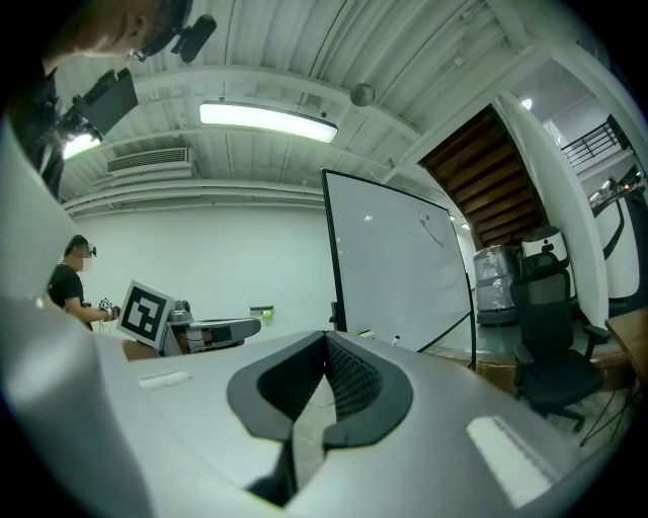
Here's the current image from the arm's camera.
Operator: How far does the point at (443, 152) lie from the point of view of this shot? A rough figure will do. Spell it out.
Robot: five feet
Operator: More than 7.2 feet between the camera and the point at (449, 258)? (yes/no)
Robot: no
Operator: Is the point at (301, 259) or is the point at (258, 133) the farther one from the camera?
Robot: the point at (301, 259)
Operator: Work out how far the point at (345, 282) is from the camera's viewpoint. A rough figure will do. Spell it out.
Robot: two feet
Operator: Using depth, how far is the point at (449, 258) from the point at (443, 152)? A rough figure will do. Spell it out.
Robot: five feet
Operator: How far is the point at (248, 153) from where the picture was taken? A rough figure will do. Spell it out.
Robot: five feet
